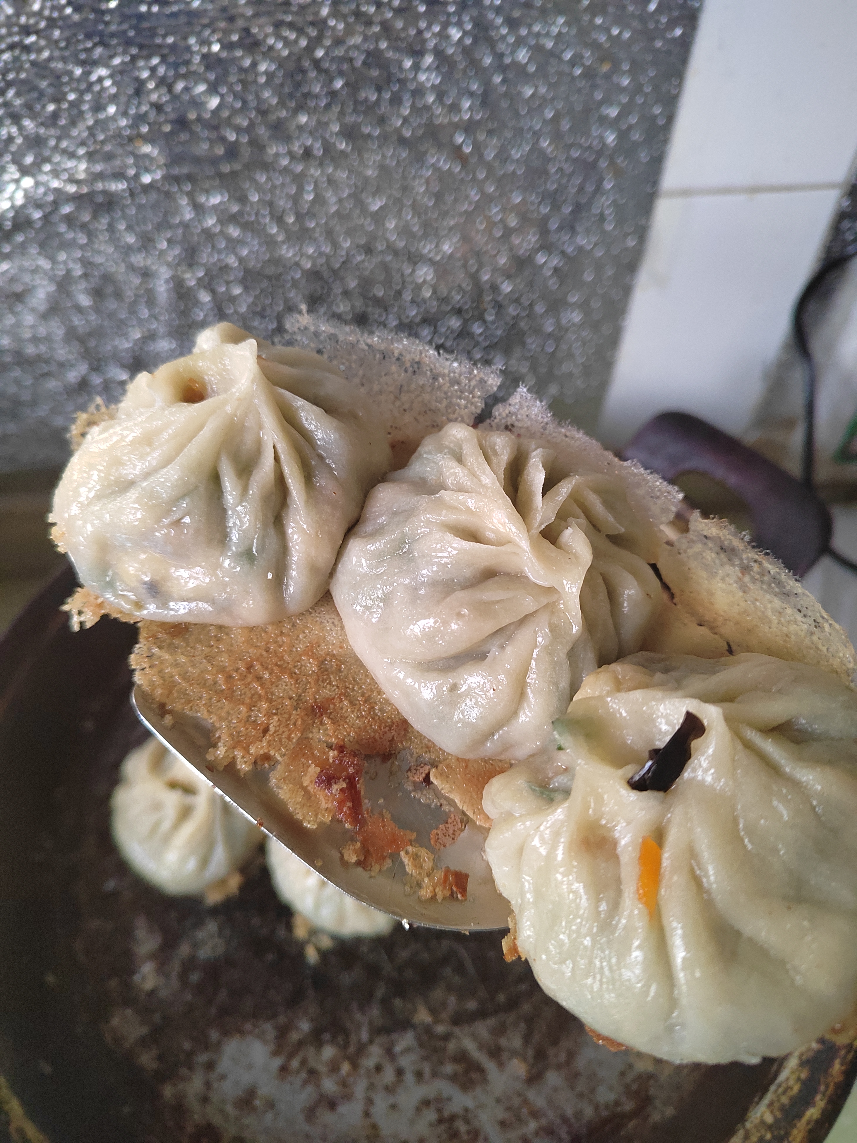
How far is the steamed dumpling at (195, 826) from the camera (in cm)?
31.4
